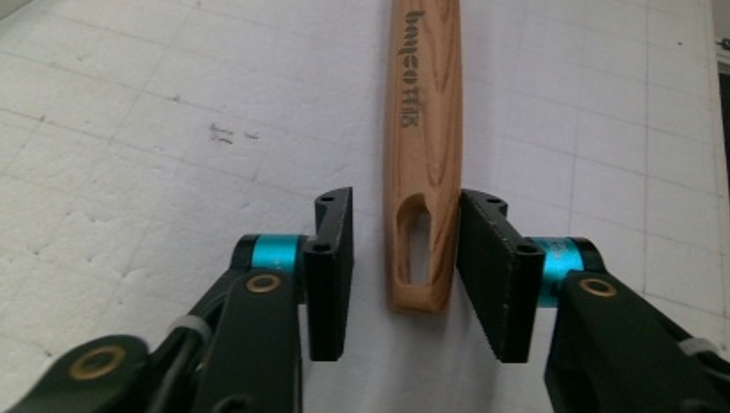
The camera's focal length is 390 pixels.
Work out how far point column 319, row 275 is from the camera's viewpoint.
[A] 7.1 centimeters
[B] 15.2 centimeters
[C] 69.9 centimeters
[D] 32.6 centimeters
A
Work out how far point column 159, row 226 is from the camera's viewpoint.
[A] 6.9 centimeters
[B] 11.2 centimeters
B
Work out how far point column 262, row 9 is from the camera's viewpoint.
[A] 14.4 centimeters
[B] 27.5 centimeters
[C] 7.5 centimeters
A
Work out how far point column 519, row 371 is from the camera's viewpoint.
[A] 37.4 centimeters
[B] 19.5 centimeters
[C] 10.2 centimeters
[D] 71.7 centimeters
C
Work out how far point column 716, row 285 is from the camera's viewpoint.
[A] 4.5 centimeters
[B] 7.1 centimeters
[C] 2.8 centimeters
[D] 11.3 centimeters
D
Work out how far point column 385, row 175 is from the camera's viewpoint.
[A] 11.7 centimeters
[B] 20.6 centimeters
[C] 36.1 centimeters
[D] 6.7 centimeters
A
